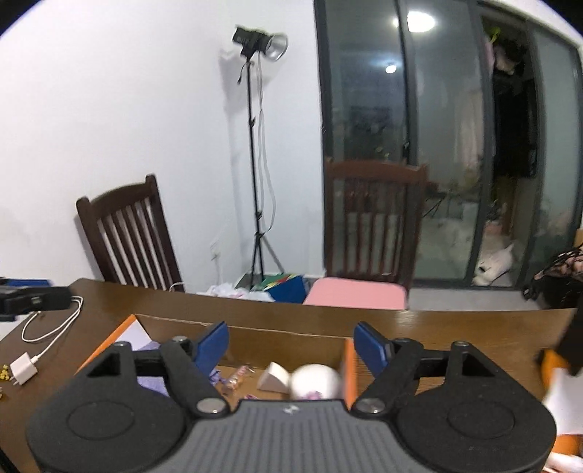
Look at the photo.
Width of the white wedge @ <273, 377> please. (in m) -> 0.036 meters
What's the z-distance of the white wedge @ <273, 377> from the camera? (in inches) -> 12.4 inches
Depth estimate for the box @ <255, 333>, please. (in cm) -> 34.2 centimeters
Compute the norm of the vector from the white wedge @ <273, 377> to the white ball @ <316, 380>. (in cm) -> 5.5 centimeters
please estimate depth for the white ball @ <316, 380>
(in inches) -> 11.6 inches
